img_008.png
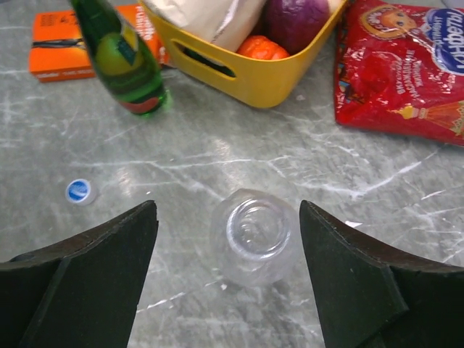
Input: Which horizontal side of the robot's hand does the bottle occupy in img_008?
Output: left
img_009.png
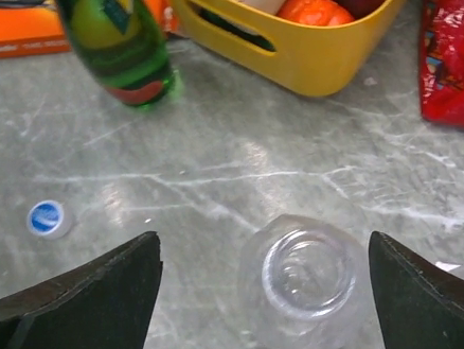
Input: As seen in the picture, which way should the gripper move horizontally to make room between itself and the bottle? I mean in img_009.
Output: right
